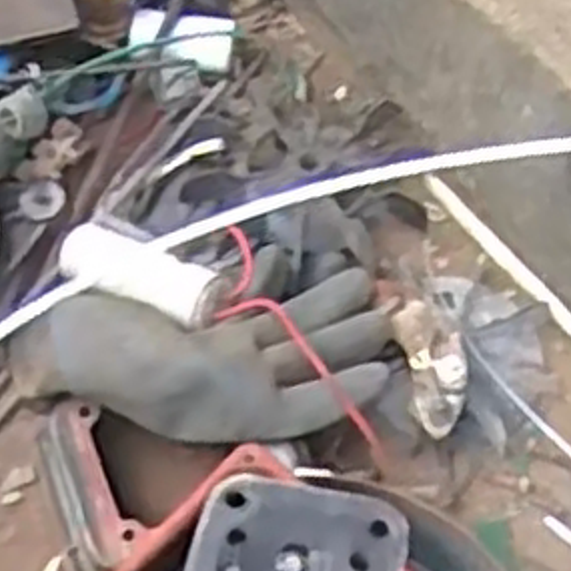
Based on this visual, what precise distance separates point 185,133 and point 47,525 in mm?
246

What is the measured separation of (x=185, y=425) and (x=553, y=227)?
0.229 meters

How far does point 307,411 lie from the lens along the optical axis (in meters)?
0.627

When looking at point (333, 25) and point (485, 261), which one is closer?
point (485, 261)

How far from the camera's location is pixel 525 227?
706 millimetres

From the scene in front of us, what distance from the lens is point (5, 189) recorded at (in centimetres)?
72.8

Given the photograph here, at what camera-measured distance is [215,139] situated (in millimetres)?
763

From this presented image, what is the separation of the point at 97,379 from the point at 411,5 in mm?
278

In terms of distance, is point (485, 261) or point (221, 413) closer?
point (221, 413)

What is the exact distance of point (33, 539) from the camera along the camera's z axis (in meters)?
0.657

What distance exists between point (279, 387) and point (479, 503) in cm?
12.8

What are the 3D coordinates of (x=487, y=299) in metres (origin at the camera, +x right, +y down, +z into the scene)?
(0.117, 0.008, 0.721)

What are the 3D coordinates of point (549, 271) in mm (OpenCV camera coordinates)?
(152, -8, 711)

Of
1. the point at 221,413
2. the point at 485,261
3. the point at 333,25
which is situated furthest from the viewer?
the point at 333,25

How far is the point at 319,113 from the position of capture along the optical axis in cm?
79.3

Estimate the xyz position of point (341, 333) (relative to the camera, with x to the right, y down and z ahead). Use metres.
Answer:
(0.030, 0.025, 0.665)

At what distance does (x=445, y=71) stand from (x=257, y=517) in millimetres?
295

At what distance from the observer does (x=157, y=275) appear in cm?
65.5

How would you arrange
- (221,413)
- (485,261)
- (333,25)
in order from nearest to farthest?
(221,413)
(485,261)
(333,25)

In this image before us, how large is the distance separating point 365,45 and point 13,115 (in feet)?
0.731

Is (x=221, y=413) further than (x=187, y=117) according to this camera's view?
No

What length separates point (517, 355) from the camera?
694 mm

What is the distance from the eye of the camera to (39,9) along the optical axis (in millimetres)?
755
